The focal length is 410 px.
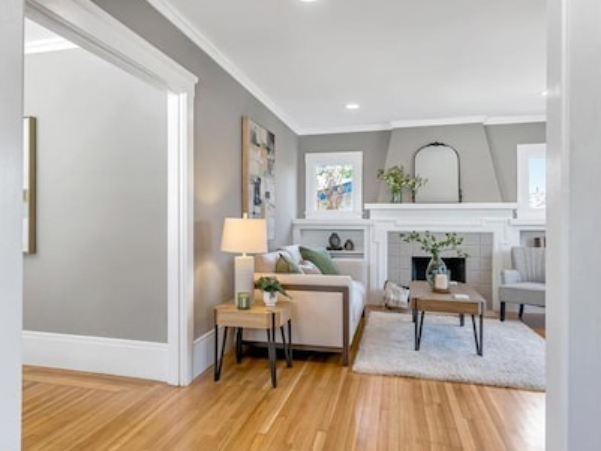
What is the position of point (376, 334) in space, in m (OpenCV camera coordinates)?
(0.75, 1.10, 4.17)

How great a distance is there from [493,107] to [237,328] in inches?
162

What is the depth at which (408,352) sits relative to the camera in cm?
360

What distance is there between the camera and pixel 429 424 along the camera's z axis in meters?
2.36

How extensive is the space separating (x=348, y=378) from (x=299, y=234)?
3.49m

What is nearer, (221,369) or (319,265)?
(221,369)

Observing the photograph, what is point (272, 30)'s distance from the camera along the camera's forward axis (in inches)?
122

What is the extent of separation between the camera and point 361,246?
6268 millimetres

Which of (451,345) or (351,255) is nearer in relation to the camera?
(451,345)

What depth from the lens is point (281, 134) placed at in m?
5.55

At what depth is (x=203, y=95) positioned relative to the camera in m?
3.26

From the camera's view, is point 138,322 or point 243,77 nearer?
point 138,322

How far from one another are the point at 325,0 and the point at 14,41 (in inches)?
73.7

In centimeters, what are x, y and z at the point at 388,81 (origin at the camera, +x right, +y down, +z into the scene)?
(88, -144, 429)

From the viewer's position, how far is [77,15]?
1957mm

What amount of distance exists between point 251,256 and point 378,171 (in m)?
3.32

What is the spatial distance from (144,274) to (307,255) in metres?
2.03

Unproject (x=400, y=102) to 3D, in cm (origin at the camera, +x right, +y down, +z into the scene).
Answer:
(117, -145, 504)

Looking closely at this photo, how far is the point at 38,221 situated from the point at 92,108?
1.01 meters

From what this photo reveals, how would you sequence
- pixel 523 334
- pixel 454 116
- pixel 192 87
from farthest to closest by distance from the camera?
1. pixel 454 116
2. pixel 523 334
3. pixel 192 87

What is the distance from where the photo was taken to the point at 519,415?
2.51 m

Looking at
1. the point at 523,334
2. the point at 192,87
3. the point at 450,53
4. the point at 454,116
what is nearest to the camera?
the point at 192,87

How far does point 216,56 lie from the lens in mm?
3447
